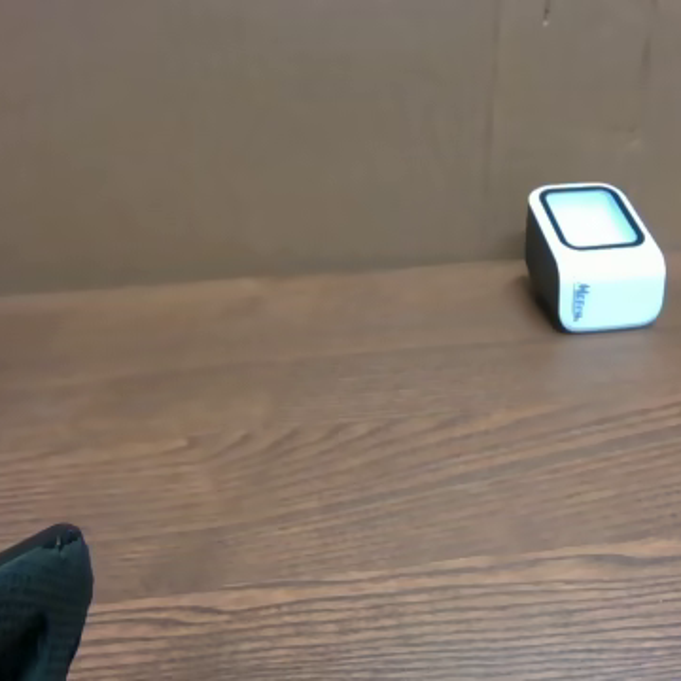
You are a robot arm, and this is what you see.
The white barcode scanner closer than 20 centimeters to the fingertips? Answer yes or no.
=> no
